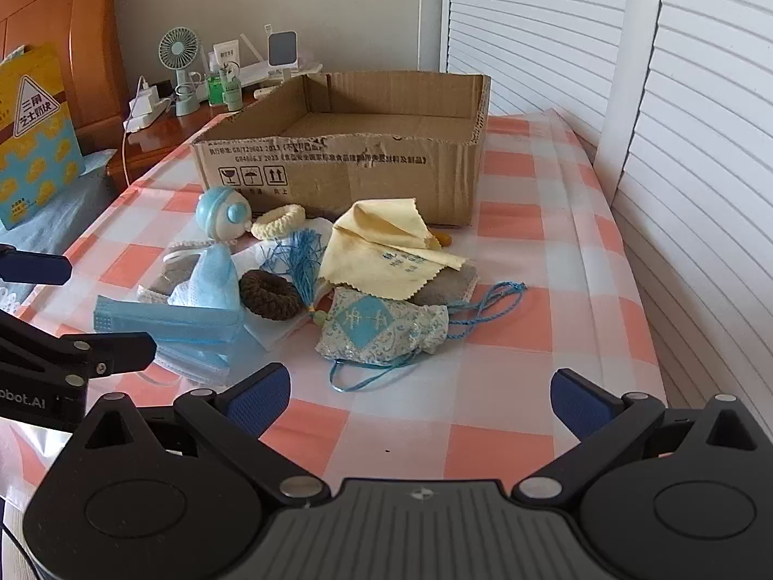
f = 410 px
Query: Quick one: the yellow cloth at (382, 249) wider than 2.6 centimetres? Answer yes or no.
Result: yes
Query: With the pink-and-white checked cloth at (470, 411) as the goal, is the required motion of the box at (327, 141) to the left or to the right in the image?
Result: right
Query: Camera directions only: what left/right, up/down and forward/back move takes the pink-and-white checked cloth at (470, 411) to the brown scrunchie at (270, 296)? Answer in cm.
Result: left 11.3 centimetres, then up 6.0 centimetres, then forward 1.9 centimetres
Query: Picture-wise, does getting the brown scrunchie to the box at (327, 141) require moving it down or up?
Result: up
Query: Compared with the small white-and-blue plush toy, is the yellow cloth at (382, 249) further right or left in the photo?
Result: right
